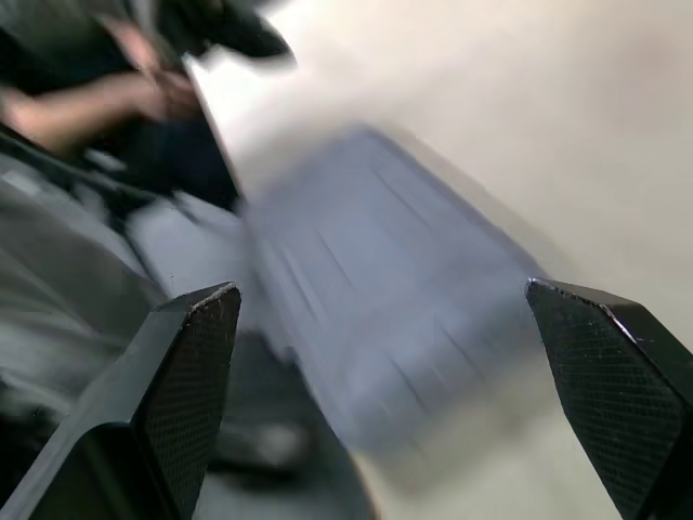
### What is the distance between the camera and pixel 610,436? Measure in inches.
2.8 inches

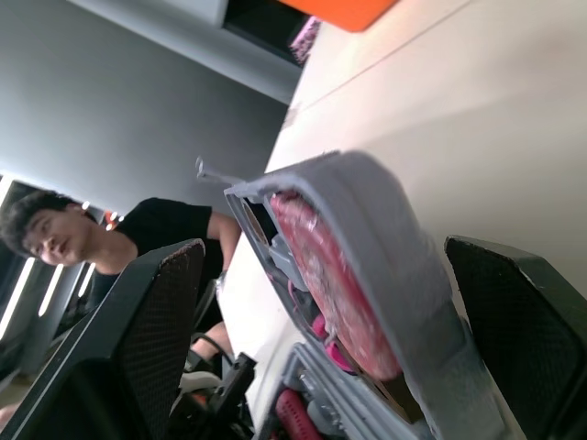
### What is the distance between the camera and pixel 405,367? Measure in inches.
2.9 inches

